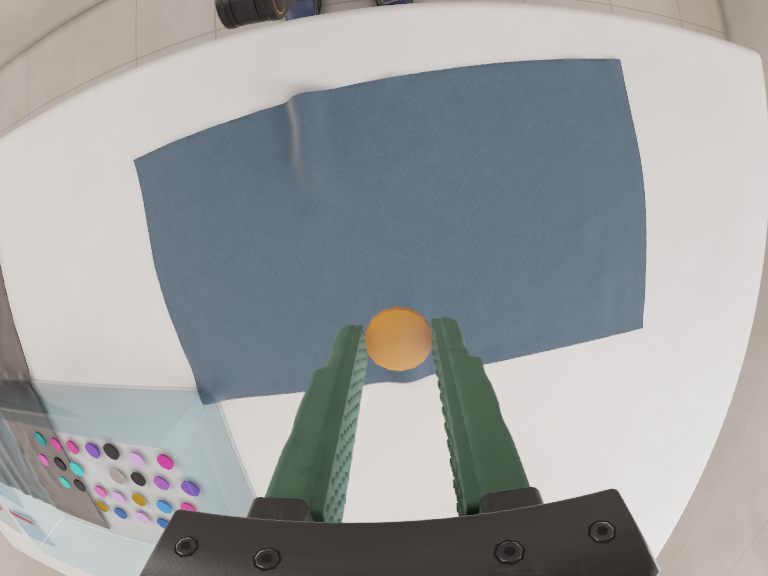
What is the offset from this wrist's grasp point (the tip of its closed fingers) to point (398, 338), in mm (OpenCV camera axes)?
(0, -1, -4)

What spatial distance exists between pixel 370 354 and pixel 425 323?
2.7 centimetres

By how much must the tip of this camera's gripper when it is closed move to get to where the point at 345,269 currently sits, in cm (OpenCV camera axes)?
(-4.1, -3.9, 17.8)

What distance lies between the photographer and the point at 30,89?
3.041ft

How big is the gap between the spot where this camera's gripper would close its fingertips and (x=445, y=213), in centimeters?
18.7

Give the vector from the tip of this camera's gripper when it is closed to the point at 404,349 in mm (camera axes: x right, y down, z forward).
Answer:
(2, 4, -2)

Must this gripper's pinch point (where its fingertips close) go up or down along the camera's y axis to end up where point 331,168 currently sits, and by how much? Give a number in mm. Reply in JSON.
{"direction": "up", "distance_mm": 122}

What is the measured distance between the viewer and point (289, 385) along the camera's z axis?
1.258 feet

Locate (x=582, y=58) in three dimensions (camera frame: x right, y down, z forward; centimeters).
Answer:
(17.8, -20.6, 27.5)

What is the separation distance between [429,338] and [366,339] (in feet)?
0.088

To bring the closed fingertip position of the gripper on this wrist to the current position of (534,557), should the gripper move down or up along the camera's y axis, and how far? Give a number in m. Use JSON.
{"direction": "down", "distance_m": 0.017}

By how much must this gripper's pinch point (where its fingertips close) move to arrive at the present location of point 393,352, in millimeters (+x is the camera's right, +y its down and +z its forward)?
(-2, 6, -1)

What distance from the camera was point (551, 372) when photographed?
37.1 cm

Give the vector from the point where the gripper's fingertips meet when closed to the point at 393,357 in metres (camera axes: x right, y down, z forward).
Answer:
(-0.002, 0.008, -0.001)

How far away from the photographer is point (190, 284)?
13.94 inches

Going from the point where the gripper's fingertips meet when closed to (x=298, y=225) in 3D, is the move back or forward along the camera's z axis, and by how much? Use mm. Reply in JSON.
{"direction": "forward", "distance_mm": 166}

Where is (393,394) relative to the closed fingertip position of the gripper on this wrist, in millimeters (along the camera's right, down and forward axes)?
(3, 86, 217)

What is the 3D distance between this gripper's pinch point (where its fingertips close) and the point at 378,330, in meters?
0.011

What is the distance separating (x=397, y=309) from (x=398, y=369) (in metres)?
0.028

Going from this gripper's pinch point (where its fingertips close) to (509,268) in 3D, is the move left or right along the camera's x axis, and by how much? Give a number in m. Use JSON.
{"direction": "right", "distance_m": 0.107}
